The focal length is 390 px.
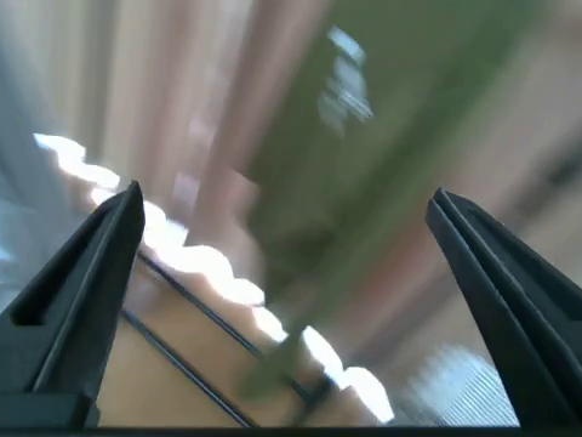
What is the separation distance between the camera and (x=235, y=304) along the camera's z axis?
1.00 metres

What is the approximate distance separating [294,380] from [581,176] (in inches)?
27.28

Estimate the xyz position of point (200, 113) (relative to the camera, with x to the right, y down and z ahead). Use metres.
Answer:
(-0.202, -0.233, 0.867)

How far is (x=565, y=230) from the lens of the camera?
70.5 cm

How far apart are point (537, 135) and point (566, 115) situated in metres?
0.04

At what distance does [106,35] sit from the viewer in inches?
33.74

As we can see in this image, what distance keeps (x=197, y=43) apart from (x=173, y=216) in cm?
49.7

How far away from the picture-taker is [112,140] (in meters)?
1.07

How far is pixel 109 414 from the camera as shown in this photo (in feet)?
2.46

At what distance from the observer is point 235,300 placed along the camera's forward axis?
3.316 ft

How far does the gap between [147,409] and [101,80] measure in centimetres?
76.9

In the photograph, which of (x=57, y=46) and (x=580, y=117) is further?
(x=57, y=46)

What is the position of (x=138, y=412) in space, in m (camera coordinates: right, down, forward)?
(-0.307, 0.391, 0.766)

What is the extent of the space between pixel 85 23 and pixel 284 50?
1.563 ft

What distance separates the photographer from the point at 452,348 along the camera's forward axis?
28.36 inches

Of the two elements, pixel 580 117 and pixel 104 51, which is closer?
pixel 580 117

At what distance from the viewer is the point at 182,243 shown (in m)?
1.07

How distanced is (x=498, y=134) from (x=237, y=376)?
707 mm

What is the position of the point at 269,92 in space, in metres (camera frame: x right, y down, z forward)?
(-0.042, -0.242, 0.762)

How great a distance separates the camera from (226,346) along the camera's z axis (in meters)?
0.92
